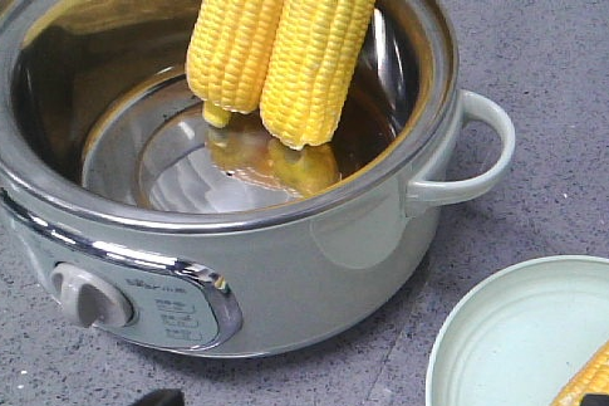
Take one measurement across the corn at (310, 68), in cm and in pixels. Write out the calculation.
Physical span ≈ 4.6 cm
Opposite edges: (271, 59), (351, 78)
Span in the image = √((351 - 271)² + (78 - 59)²) = 82 px
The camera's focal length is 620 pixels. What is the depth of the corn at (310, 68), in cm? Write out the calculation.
Distance from the camera = focal length · physical span / span in the image = 620 · 4.6 / 82 = 34.8 cm
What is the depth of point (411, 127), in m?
0.299
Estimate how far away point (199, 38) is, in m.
0.357
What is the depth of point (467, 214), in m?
0.438
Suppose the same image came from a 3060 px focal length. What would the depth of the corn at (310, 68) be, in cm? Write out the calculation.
Distance from the camera = focal length · physical span / span in the image = 3060 · 4.6 / 82 = 171.7 cm
